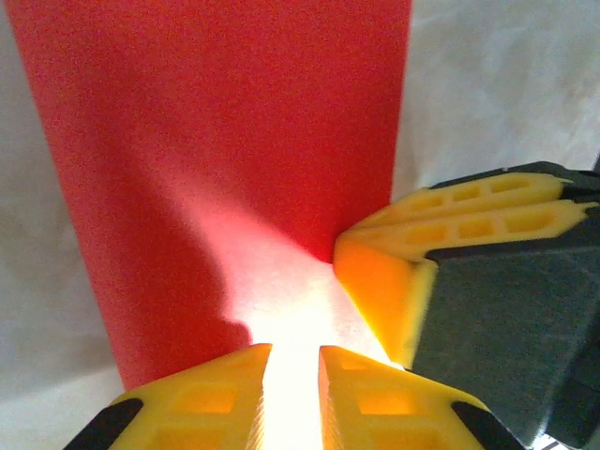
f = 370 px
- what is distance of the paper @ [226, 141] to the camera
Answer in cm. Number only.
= 8.4
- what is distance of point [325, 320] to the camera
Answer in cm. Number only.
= 13.0
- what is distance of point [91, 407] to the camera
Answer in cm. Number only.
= 9.3
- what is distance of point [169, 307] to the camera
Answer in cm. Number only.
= 9.4
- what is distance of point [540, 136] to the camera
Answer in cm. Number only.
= 15.9
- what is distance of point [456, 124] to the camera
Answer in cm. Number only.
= 12.5
